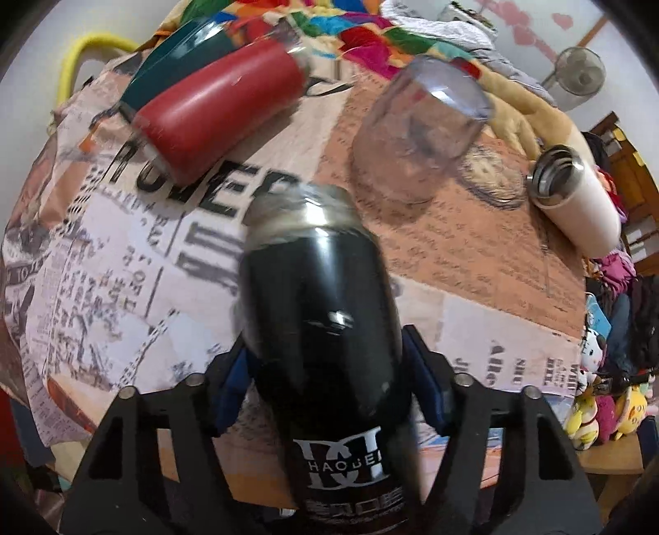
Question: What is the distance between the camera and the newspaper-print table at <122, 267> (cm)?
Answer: approximately 12.8 cm

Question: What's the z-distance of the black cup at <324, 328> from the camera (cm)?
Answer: approximately 8.2 cm

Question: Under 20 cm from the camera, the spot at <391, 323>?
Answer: yes

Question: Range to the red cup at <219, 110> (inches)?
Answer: approximately 4.7 in

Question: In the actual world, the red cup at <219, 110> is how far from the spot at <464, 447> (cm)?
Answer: approximately 18.6 cm

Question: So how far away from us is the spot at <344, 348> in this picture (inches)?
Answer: approximately 3.2 in

